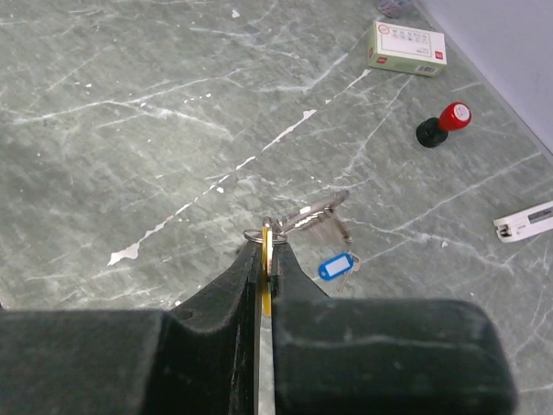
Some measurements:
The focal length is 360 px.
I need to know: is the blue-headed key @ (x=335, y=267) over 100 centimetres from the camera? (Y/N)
N
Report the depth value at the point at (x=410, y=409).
roughly 3.6 centimetres
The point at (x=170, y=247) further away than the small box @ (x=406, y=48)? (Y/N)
N
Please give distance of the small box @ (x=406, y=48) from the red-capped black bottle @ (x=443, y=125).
roughly 12.9 centimetres
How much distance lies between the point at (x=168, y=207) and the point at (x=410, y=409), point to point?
roughly 41.9 centimetres
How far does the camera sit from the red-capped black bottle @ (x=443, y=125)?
roughly 47.8 centimetres
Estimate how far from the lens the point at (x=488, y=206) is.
roughly 52.4 centimetres
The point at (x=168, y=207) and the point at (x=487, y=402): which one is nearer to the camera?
the point at (x=487, y=402)
